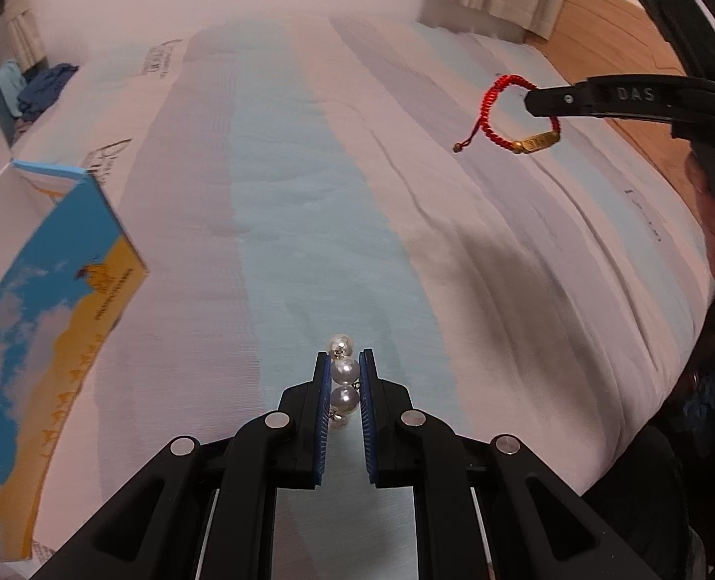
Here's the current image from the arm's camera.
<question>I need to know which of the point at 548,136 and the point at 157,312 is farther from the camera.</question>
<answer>The point at 157,312.</answer>
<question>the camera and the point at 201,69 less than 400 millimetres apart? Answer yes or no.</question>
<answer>No.</answer>
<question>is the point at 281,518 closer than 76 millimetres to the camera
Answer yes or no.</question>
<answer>No.</answer>
